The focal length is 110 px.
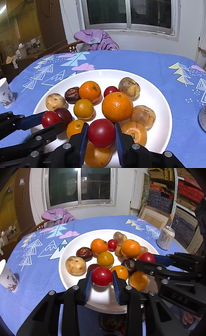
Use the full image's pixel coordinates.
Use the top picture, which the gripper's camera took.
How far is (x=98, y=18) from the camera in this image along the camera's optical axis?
1226 mm

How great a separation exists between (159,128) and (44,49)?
1228mm

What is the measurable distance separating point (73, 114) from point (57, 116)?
66mm

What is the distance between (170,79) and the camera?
0.282 m

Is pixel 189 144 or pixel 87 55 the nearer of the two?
pixel 189 144

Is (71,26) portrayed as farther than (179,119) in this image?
Yes

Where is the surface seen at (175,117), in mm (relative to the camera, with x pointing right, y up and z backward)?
(152, -64, -180)

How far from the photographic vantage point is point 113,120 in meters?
0.147

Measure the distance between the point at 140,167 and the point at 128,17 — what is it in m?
1.362

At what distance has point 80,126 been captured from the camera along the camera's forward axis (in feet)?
0.458

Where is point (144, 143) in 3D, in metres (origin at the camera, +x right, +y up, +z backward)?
(0.055, -0.075, -0.118)

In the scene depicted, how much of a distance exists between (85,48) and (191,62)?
1.185 metres

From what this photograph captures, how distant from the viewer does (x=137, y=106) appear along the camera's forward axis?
6.55 inches

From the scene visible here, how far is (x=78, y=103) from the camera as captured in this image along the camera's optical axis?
0.598 ft

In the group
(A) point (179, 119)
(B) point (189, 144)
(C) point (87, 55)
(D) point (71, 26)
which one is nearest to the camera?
(B) point (189, 144)

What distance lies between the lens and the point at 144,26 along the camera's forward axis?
1100mm

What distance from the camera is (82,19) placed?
1.202 metres

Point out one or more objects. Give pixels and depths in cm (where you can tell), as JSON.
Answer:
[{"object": "white plate", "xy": [159, 98], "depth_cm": 18.9}, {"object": "paper cup", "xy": [2, 92]}]
